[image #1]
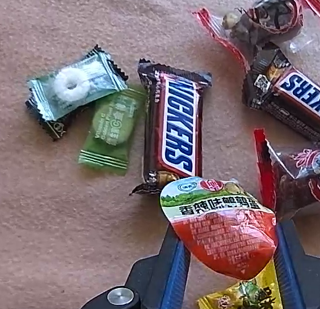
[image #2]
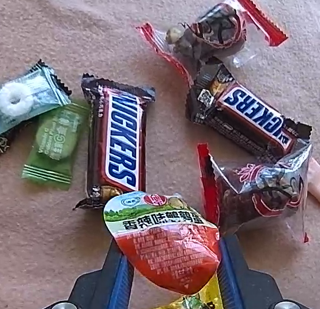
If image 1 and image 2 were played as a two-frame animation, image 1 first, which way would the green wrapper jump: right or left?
left
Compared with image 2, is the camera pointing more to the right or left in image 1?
left
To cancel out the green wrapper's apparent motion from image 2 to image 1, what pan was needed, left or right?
right
